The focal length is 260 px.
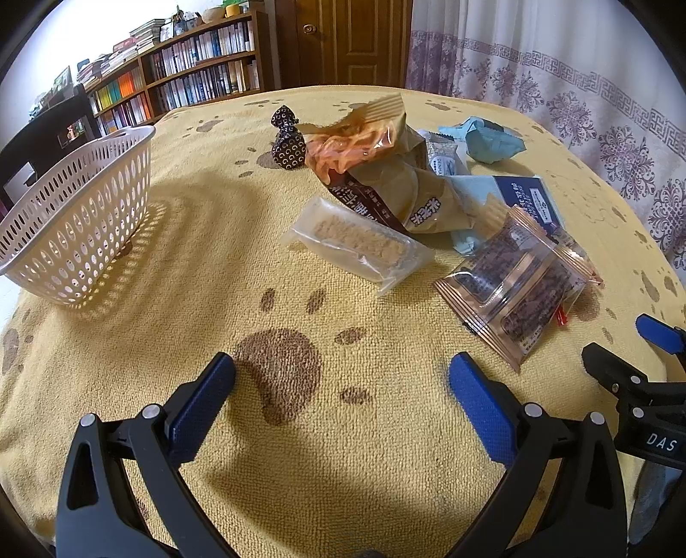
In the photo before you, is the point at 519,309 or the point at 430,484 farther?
the point at 519,309

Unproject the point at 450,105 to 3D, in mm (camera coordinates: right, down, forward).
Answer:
(201, -320, 371)

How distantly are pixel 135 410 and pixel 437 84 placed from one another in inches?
59.95

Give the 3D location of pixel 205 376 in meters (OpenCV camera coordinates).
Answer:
(-0.051, 0.036, 0.086)

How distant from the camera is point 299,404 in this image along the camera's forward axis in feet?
0.334

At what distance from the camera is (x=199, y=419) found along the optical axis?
0.072 metres

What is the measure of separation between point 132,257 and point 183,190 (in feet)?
0.268

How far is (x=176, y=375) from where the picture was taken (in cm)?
10.5

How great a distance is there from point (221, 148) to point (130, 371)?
242mm

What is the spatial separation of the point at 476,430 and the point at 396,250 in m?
0.093

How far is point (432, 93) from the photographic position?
1.049 meters

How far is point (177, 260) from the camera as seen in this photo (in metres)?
0.149

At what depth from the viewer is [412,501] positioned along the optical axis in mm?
74

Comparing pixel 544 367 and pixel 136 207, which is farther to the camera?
pixel 136 207

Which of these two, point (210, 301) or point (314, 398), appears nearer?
point (314, 398)

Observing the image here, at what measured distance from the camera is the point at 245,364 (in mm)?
112

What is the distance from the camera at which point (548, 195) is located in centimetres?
16.0

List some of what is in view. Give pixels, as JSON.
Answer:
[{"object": "white basket", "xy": [82, 215]}, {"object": "brown clear packet", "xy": [515, 288]}, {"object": "clear cereal bar", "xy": [358, 247]}]
